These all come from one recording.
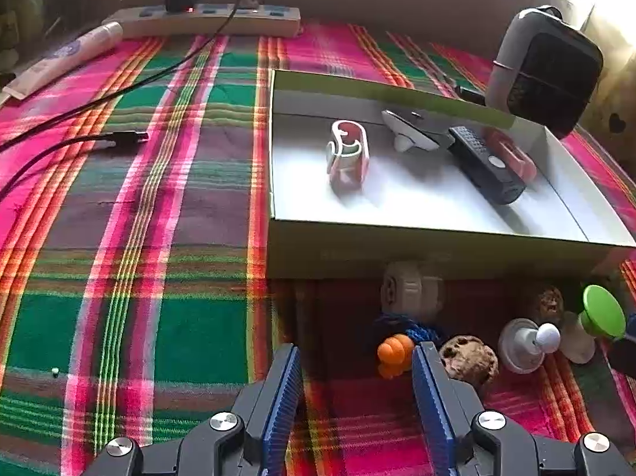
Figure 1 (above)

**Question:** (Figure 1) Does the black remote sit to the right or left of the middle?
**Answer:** Right.

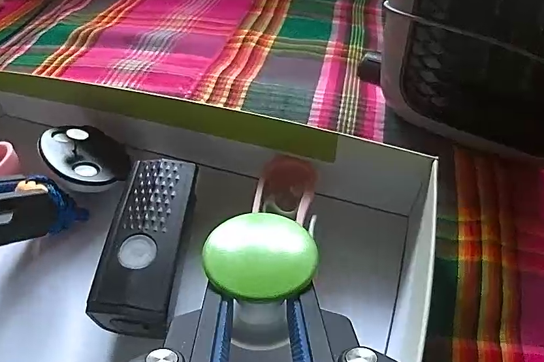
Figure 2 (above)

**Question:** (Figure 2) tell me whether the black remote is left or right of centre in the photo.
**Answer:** Left.

